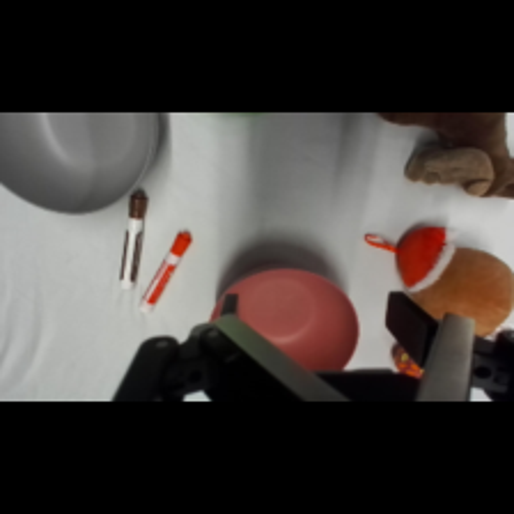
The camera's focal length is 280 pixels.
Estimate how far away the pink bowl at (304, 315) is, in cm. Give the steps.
True size ≈ 15.4 cm
Edge pixels: (253, 276), (353, 353)
Apparent size = √((353 - 253)² + (353 - 276)²) = 126 px
Distance from the camera = focal length × true size / apparent size = 280 × 15.4 / 126 = 34.2 cm
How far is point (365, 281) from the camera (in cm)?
36.3
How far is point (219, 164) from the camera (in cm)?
31.3
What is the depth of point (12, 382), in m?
0.429
